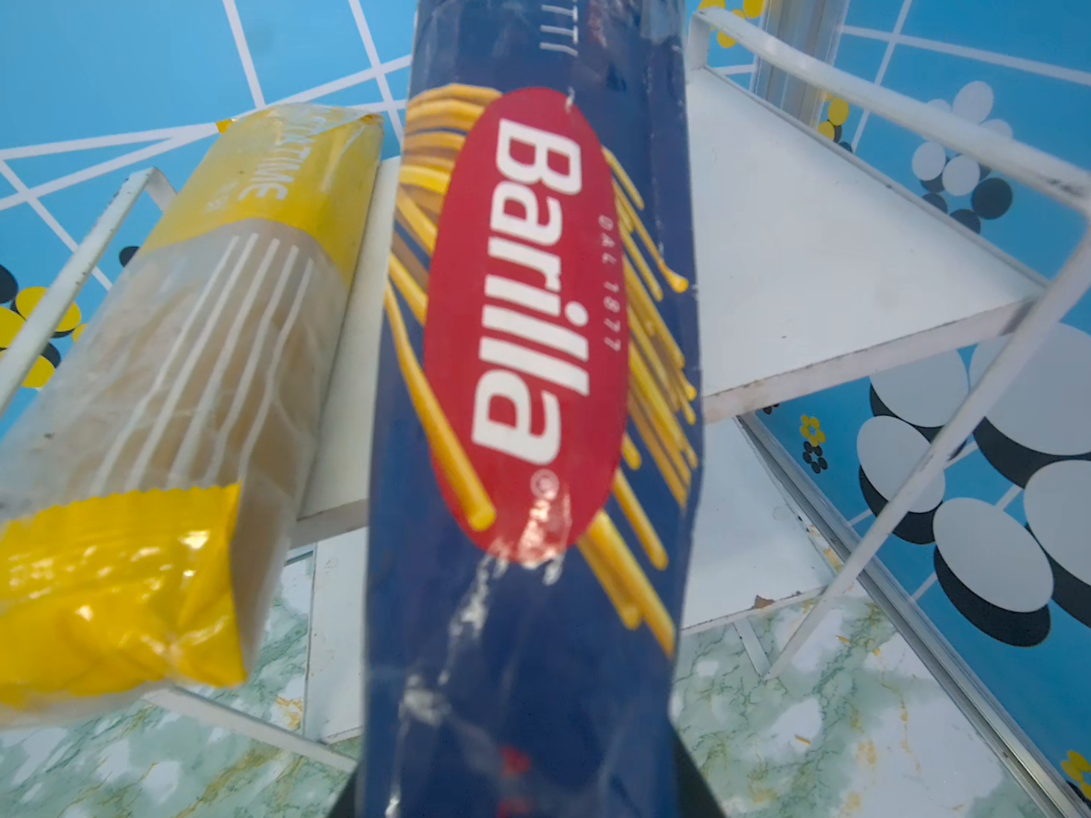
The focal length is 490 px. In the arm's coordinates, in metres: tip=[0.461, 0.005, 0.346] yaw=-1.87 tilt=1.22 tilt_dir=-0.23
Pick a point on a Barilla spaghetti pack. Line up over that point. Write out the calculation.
Barilla spaghetti pack: pixel (536, 436)
Spot straight below the gripper: (509, 694)
Offset right in the picture: about 0.013 m
Offset up in the picture: about 0.012 m
Picture right, in the arm's axes = (cos(yaw), sin(yaw)) = (cos(-1.87), sin(-1.87)) = (-0.295, -0.956)
Picture up, in the arm's axes = (-sin(yaw), cos(yaw)) = (0.956, -0.295)
Move = offset right * picture right + offset up * picture up = 0.013 * (-0.295, -0.956) + 0.012 * (0.956, -0.295) = (0.008, -0.016) m
Goal = tip + move = (0.461, 0.005) + (0.008, -0.016) = (0.469, -0.011) m
Distance to move = sqrt(0.008^2 + (-0.016)^2) = 0.018 m
Lined up before the move (within 0.02 m)? 0.018 < 0.02, so yes
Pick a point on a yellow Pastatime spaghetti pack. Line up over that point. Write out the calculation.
Yellow Pastatime spaghetti pack: pixel (96, 589)
Spot straight below the gripper: (509, 694)
Offset right in the picture: about -0.061 m
Offset up in the picture: about 0.007 m
Picture right, in the arm's axes = (cos(yaw), sin(yaw)) = (cos(-1.87), sin(-1.87)) = (-0.295, -0.956)
Picture up, in the arm's axes = (-sin(yaw), cos(yaw)) = (0.956, -0.295)
Move = offset right * picture right + offset up * picture up = -0.061 * (-0.295, -0.956) + 0.007 * (0.956, -0.295) = (0.025, 0.056) m
Goal = tip + move = (0.461, 0.005) + (0.025, 0.056) = (0.486, 0.061) m
Distance to move = sqrt(0.025^2 + 0.056^2) = 0.061 m
Lined up before the move (within 0.02 m)? 0.061 >= 0.02, so no
